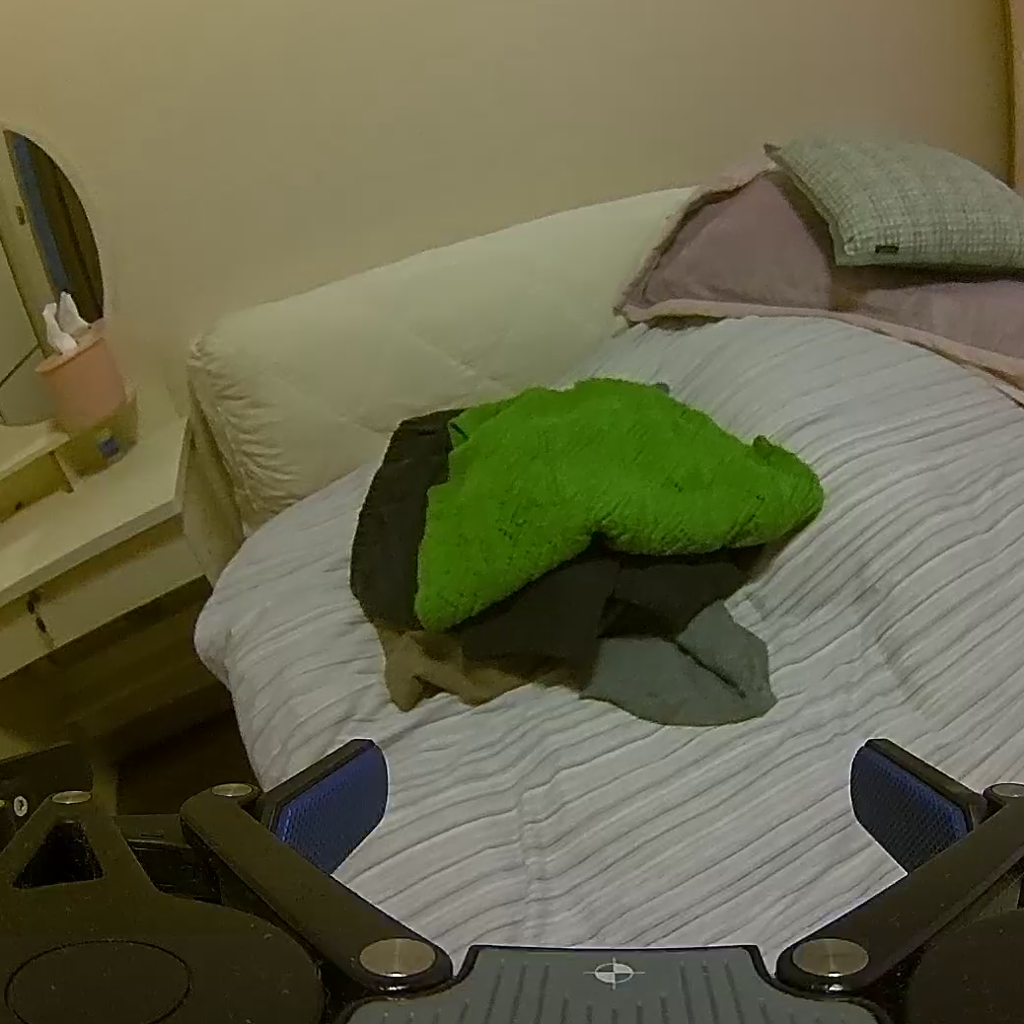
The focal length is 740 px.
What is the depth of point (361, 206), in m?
1.062
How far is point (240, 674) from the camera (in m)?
0.706
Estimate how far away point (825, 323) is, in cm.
93.3
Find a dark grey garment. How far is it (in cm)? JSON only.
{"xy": [704, 676], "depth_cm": 63.5}
